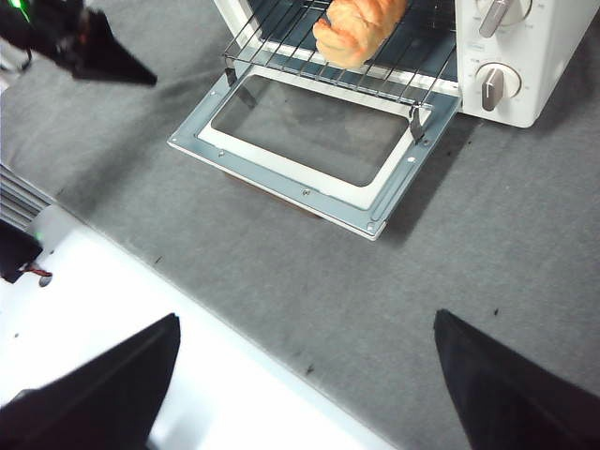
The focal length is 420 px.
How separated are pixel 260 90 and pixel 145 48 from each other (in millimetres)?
262

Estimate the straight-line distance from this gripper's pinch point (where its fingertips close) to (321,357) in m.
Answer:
0.263

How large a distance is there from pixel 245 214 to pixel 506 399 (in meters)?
0.406

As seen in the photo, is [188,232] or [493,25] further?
[188,232]

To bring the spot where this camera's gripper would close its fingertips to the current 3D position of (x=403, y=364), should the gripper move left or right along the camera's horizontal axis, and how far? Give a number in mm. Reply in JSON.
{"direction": "right", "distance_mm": 78}

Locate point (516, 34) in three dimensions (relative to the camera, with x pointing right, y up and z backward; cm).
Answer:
(15.0, 13.6, -30.5)

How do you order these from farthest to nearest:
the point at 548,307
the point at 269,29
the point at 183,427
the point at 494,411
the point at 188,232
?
the point at 269,29
the point at 188,232
the point at 183,427
the point at 548,307
the point at 494,411

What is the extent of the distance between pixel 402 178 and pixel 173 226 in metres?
0.272

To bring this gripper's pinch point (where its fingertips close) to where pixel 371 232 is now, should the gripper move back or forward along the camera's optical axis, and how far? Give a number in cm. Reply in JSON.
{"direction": "forward", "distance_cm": 24.2}

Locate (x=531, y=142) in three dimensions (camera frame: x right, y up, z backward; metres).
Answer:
(0.212, 0.078, -0.404)

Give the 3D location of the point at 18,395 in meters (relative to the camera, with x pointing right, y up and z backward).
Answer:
(-0.307, -0.182, -0.447)

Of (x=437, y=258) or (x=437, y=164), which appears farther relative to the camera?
(x=437, y=164)

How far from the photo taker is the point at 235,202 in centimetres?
48.5

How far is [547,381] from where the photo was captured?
3.23 inches

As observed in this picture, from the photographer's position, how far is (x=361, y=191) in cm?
39.0

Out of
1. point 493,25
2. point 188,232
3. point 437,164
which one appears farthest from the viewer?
point 188,232

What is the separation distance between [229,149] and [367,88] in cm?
16.7

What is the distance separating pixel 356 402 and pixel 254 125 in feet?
1.141

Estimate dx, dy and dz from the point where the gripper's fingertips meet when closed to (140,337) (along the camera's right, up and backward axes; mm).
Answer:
(-42, 2, 20)

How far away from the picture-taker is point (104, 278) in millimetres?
489

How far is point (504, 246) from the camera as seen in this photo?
36.7cm

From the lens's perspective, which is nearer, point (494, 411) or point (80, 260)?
point (494, 411)

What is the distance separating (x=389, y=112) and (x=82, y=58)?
317mm

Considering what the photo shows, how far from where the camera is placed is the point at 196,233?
48.0cm

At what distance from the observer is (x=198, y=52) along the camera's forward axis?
2.108 ft

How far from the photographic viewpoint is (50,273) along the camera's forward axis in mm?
515

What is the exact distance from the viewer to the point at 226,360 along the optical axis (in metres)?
0.397
